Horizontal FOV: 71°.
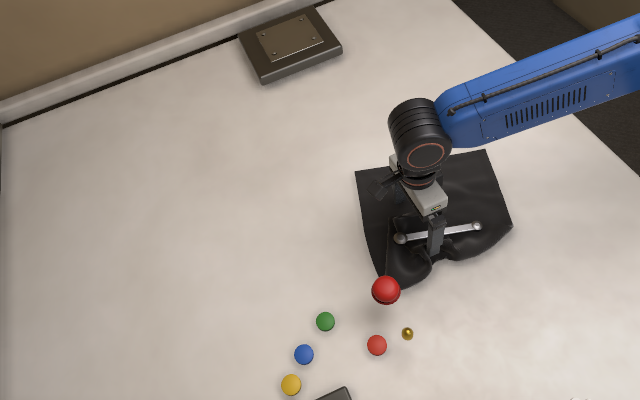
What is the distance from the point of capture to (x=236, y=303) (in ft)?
2.97

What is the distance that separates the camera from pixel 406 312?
2.765ft

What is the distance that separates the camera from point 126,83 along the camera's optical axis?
134.3 centimetres

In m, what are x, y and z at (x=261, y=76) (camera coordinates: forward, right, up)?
(1.214, -0.159, 0.335)

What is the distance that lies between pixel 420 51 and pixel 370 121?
28.0cm

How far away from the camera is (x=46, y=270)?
102.0 centimetres

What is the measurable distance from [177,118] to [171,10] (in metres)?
0.34

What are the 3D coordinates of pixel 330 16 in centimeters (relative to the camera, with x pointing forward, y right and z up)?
(136.8, 3.2, 56.1)

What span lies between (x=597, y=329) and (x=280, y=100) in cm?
87.8

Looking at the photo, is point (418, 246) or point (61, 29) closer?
point (418, 246)

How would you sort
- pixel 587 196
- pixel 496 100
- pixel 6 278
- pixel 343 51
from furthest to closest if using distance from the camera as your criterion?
1. pixel 343 51
2. pixel 6 278
3. pixel 587 196
4. pixel 496 100

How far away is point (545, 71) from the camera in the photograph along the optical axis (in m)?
0.61

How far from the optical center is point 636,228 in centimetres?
86.2

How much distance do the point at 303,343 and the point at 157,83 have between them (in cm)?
90.0

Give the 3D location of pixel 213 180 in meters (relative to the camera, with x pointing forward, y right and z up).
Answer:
(1.088, -0.259, 0.047)

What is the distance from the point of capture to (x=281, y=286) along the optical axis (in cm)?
91.0

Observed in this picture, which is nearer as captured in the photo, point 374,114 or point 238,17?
point 374,114

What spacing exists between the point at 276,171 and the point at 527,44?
1.75 meters

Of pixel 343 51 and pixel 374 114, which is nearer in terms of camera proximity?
pixel 374 114

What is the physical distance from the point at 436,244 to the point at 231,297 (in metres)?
0.42

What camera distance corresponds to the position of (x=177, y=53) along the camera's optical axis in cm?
135.9

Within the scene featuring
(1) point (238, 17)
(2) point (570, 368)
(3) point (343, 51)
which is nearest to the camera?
(2) point (570, 368)

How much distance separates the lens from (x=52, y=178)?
3.856ft
